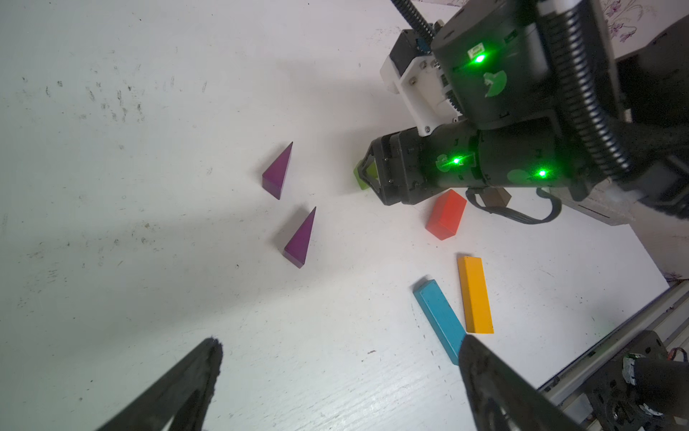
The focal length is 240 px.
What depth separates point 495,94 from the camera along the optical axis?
0.131m

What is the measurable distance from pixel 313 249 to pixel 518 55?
0.236 metres

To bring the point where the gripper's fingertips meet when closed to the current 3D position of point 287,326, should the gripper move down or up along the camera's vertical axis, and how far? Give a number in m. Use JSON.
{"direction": "down", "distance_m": 0.061}

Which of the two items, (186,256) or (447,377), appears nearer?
(186,256)

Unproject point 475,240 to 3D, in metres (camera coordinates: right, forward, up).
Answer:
(0.203, 0.362, -0.039)

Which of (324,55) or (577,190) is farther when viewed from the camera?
(324,55)

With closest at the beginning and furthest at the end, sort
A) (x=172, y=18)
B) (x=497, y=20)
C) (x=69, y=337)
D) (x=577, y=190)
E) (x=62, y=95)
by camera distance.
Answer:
(x=497, y=20) → (x=577, y=190) → (x=69, y=337) → (x=62, y=95) → (x=172, y=18)

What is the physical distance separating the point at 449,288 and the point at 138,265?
355mm

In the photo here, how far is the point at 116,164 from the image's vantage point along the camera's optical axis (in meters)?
0.258

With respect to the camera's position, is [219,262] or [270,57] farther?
[270,57]

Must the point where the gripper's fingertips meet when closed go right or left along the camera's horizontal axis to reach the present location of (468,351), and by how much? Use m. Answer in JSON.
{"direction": "right", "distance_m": 0.047}

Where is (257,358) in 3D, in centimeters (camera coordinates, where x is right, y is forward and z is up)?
(-8.1, 23.5, -13.3)

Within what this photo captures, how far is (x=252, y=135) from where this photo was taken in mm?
316

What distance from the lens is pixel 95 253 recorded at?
0.227m

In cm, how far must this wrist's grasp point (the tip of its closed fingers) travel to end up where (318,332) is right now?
17.9

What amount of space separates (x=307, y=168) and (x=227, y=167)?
0.319ft

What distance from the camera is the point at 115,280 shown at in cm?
22.4

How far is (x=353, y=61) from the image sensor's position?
1.378 feet

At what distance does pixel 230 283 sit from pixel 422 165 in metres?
0.223

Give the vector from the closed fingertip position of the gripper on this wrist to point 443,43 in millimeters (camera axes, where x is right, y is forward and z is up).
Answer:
(57, 40, 139)

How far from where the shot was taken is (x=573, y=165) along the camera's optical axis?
0.135 metres

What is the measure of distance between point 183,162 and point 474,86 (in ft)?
0.962

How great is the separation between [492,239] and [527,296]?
0.089 metres

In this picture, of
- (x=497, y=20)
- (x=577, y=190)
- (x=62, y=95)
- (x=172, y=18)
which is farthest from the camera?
(x=172, y=18)

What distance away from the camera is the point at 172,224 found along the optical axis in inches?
9.98

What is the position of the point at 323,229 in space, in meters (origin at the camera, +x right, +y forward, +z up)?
(-0.021, 0.300, -0.020)

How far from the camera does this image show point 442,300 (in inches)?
11.69
